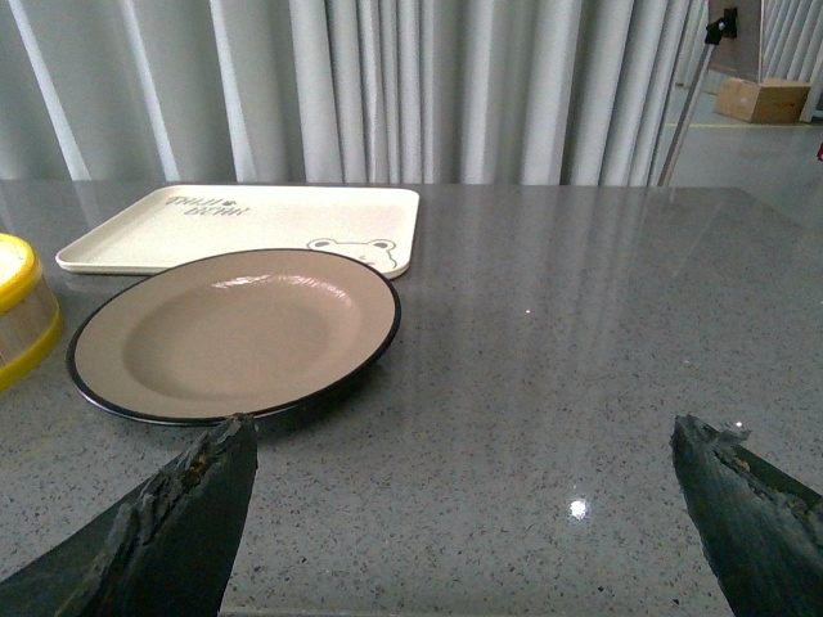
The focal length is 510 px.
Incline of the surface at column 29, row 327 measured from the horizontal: 90 deg
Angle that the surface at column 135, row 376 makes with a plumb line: 56 deg
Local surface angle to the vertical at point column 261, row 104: 1 deg
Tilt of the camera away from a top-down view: 60 deg
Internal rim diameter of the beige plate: 20.1 cm
